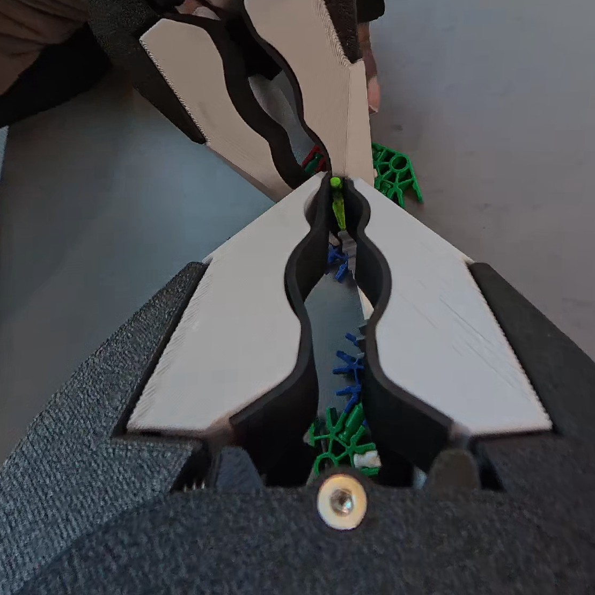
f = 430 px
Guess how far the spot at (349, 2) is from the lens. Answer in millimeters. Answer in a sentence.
The distance from the camera to the spot at (349, 2) is 117 millimeters.
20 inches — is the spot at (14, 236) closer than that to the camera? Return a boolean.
true
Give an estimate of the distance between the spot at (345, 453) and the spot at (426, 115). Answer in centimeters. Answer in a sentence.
The direct distance between the spot at (345, 453) and the spot at (426, 115) works out to 14.3 centimeters.
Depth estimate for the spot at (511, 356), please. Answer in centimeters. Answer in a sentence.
In camera coordinates, the spot at (511, 356) has a depth of 7.4 centimeters.
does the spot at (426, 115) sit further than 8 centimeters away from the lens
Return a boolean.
true
